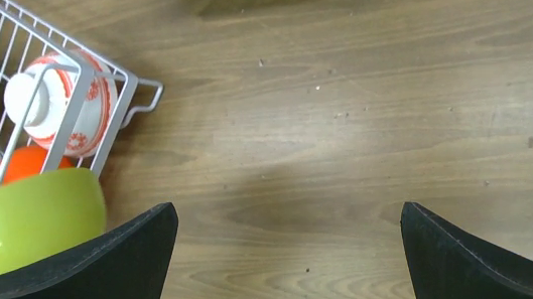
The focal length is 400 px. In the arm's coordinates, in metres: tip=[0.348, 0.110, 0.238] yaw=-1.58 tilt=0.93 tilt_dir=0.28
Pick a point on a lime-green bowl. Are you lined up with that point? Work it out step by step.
Lime-green bowl: at (39, 215)
Where the gripper would land if it went straight down: (386, 182)
Gap right in the image ≈ -0.165 m
Gap up in the image ≈ -0.010 m
Image right, in the arm's axes = (cos(yaw), sin(yaw)) = (cos(-1.58), sin(-1.58)) = (-0.009, -1.000)
Image up, in the arm's axes = (-sin(yaw), cos(yaw)) = (1.000, -0.009)
Move = gap right × image right + gap up × image up = -0.165 × (-0.009, -1.000) + (-0.010) × (1.000, -0.009) = (-0.009, 0.165) m
New position = tip + move = (0.348, 0.110) + (-0.009, 0.165) = (0.339, 0.275) m
Distance to move = √((-0.009)² + 0.165²) = 0.165 m
Lined up (within 0.02 m)? 0.165 ≥ 0.02, so no
